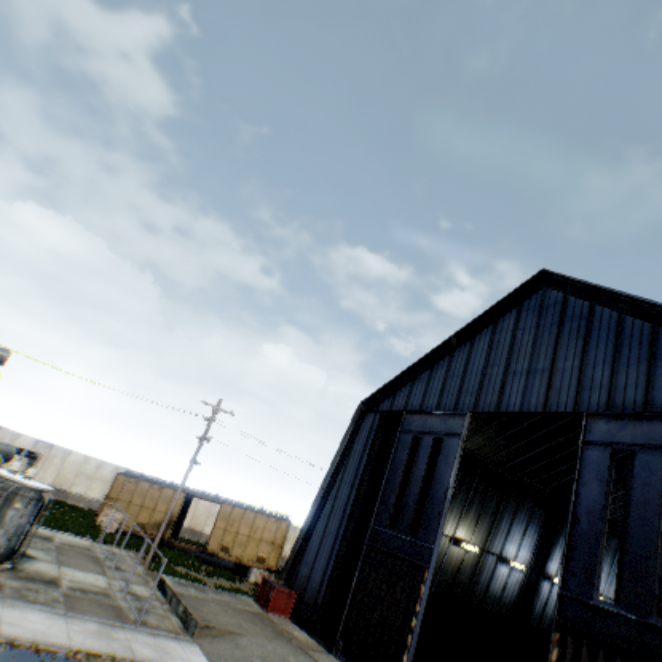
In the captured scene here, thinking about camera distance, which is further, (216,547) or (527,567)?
(216,547)

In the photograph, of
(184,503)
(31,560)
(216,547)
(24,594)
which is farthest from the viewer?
(184,503)

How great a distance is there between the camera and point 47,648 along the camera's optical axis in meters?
15.5

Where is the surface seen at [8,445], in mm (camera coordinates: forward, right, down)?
(22626, -12980, 4606)

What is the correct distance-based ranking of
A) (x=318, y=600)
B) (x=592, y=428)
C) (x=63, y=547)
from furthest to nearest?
(x=63, y=547) → (x=318, y=600) → (x=592, y=428)

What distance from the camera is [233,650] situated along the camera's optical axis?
19376 millimetres

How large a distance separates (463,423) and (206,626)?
1245cm

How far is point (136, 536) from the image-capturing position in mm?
37356

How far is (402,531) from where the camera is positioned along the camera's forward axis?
22053mm

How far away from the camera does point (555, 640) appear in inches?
575

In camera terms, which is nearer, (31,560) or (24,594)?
(24,594)

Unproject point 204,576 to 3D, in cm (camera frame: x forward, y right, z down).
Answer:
(3329, -740, 1489)

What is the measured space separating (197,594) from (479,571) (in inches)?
733

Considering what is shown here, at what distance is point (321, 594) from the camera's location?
2533cm

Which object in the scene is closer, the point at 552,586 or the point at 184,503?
the point at 552,586

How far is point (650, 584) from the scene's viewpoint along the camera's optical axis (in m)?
13.0

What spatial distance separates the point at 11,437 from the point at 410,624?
111 ft

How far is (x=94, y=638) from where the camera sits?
55.5ft

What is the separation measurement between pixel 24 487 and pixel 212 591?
10489mm

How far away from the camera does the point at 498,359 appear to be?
21.8 meters

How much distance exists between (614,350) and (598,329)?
1172 millimetres

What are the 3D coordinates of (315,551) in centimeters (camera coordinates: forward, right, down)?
(2743, -60, 1126)

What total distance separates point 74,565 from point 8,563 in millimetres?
4690
